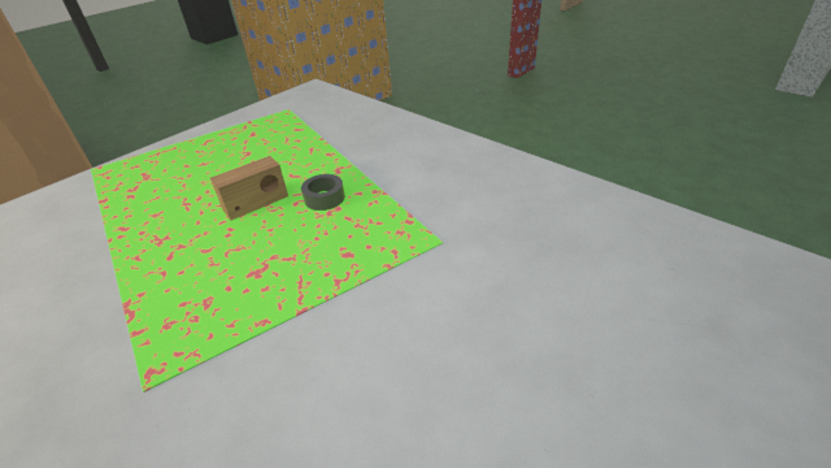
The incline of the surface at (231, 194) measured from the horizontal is 90°.
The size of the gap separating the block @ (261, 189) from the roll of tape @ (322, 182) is 2.1 centimeters.
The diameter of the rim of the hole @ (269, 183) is 2.2 centimeters.
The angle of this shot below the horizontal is 39°.
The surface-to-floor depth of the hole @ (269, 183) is 1.5 centimeters.
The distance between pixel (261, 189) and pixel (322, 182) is 6.9 centimeters.
